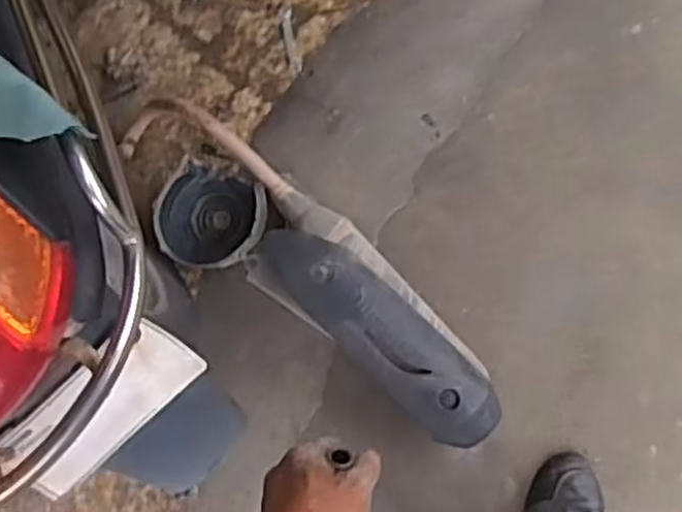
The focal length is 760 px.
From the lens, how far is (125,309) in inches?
24.32

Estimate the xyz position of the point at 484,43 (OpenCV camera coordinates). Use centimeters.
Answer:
(22.9, -33.9, 120.0)

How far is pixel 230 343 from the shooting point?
1203 mm

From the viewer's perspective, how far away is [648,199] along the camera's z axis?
3.893 ft

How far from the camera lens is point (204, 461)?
0.86 m

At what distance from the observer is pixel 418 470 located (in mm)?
1191

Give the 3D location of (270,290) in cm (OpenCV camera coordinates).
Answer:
(-10.2, 5.1, 111.0)

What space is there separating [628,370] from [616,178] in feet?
1.00

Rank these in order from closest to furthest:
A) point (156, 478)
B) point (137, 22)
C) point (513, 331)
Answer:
point (156, 478) → point (513, 331) → point (137, 22)

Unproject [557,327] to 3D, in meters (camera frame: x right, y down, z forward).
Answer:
(0.342, 0.113, 1.181)

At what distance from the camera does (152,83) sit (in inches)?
50.45

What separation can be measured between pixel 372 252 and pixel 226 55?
44.8cm

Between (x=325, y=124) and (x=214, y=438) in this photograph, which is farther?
(x=325, y=124)

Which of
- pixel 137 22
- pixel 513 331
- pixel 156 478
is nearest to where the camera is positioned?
pixel 156 478

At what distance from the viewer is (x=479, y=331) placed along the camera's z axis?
1.18 m

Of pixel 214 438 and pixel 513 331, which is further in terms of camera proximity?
pixel 513 331

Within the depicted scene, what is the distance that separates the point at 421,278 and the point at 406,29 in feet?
1.31

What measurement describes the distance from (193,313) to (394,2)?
1.927 feet

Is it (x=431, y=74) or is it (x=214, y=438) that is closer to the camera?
(x=214, y=438)

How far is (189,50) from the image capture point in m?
1.29

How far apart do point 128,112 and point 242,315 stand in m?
0.39

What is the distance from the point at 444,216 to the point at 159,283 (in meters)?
0.45

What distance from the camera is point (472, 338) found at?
117.7 cm
